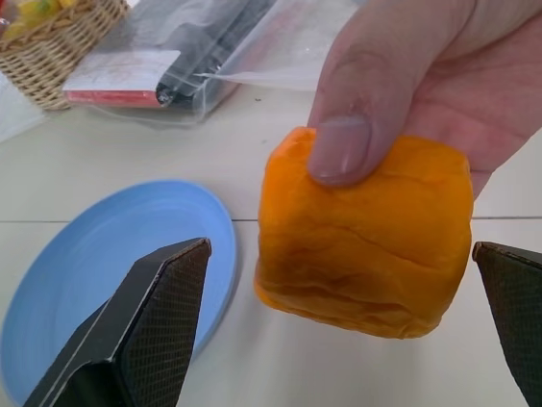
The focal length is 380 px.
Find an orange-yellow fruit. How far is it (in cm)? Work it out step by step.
Location: (365, 237)
Opposite edges: (258, 225), (470, 243)
Size in pixels = sqrt((470 - 258)^2 + (243 - 225)^2) = 213 px
True size: about 5.3 cm
Depth = focal length * true size / size in pixels = 380 * 5.3 / 213 = 9.5 cm
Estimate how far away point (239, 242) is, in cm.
29.5
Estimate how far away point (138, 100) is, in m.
0.421
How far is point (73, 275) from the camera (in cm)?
32.8
